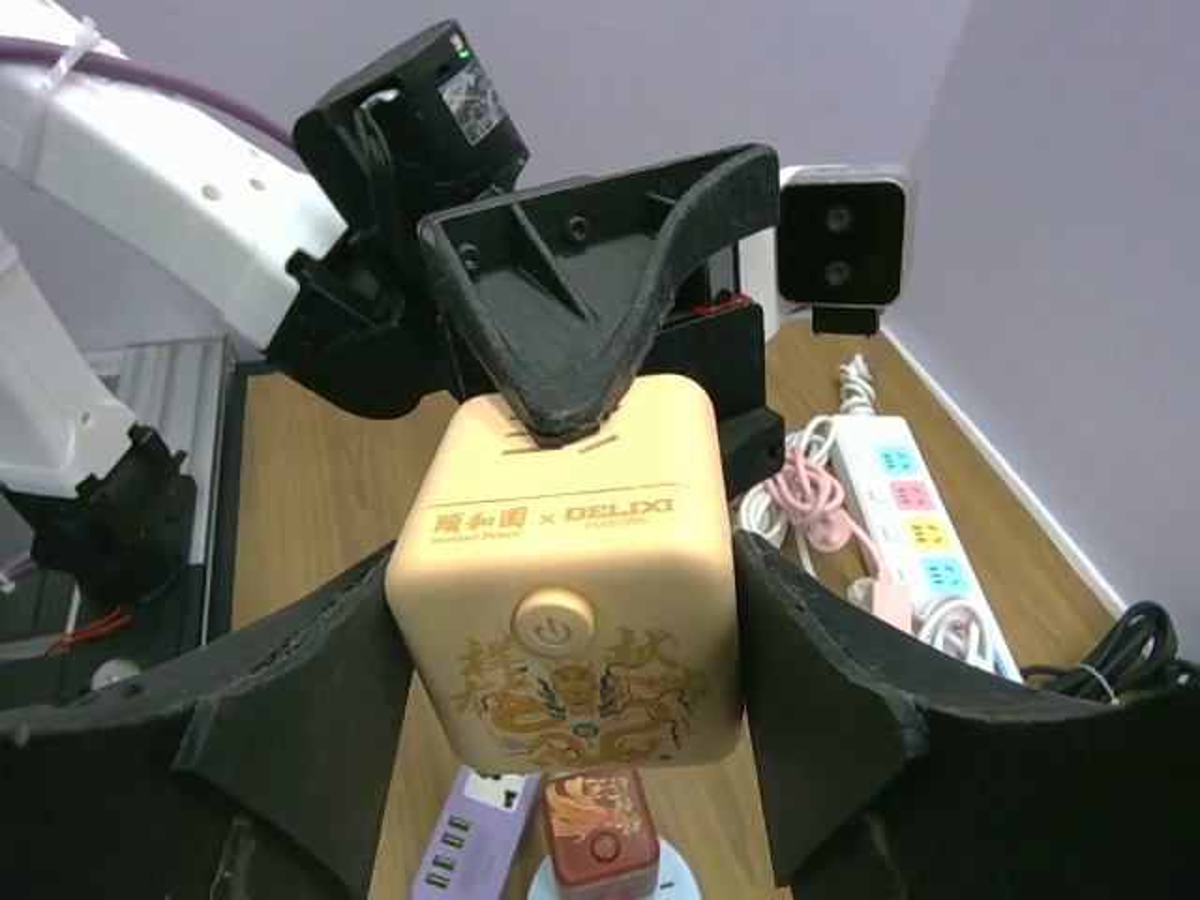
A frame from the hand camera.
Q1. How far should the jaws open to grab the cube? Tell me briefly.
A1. A grasp on the cube requires a jaw opening of about 5.5 cm.

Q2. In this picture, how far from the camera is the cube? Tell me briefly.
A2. The cube is at a depth of 11.2 cm.

